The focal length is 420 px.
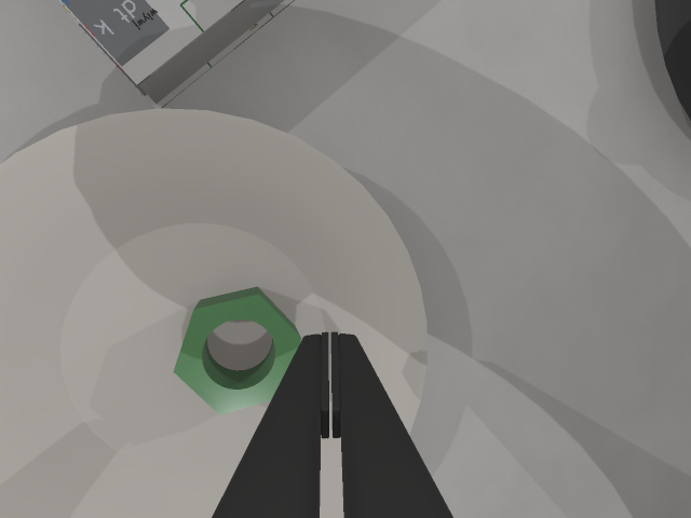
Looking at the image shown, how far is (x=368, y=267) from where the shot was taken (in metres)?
0.164

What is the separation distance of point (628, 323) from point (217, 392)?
202mm

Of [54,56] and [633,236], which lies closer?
[54,56]

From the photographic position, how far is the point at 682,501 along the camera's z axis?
0.756 ft

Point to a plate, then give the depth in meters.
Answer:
[134, 285], 0.155 meters

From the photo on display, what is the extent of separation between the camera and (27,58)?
14.6cm

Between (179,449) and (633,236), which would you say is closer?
(179,449)

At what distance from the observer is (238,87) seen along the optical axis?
0.163 m

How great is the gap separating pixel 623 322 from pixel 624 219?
0.171 ft

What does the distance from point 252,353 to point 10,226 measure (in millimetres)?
91

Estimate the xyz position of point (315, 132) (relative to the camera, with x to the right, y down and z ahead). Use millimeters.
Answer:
(-12, -52, 171)

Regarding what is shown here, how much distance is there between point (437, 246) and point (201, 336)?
0.346 ft

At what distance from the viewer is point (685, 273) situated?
0.220 m

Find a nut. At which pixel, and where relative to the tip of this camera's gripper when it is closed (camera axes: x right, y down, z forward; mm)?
[221,379], offset (-40, 18, 25)

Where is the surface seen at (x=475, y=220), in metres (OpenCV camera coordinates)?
(0.059, -0.017, 0.190)

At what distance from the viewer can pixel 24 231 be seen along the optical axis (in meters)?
0.137

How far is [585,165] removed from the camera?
0.661ft

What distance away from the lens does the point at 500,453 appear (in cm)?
20.2

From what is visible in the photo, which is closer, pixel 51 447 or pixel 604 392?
pixel 51 447
